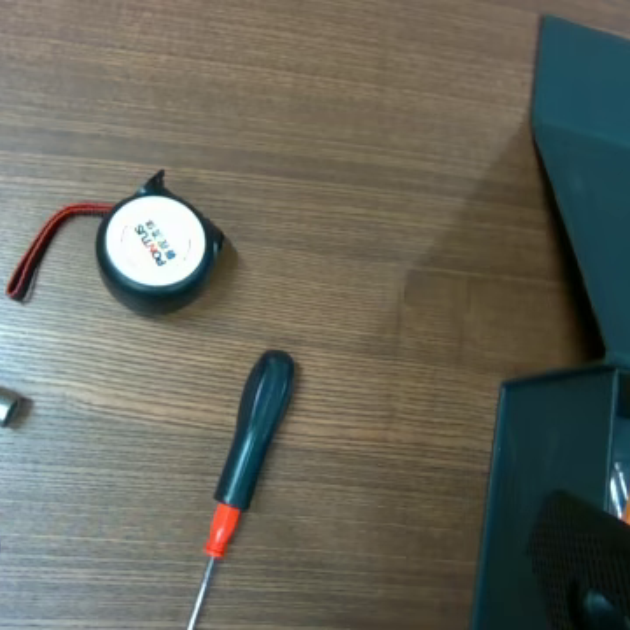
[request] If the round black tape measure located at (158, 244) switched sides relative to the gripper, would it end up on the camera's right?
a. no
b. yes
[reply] b
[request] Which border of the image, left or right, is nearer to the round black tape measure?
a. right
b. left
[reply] b
